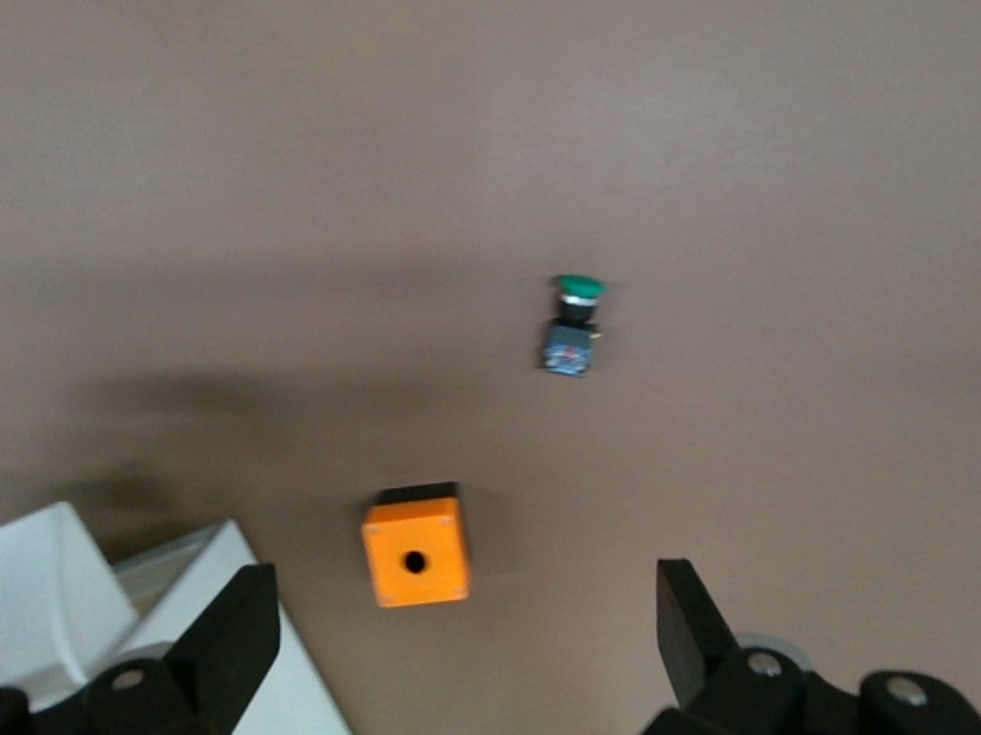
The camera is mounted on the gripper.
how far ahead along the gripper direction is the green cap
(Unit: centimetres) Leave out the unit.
35.4
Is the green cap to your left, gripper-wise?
No.
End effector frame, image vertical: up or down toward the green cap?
up
